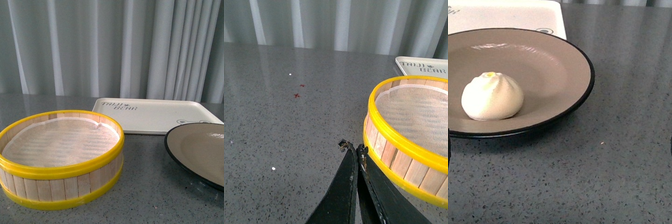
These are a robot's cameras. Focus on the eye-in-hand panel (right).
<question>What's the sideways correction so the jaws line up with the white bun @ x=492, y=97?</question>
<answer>Something like 4.3 centimetres to the left.</answer>
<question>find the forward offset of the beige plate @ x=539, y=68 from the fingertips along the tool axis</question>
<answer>23.5 centimetres in the pointing direction.</answer>
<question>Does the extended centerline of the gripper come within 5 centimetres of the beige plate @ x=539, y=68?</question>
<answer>no</answer>
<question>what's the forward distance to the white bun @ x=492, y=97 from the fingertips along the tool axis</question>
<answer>About 12.0 centimetres, forward only.</answer>
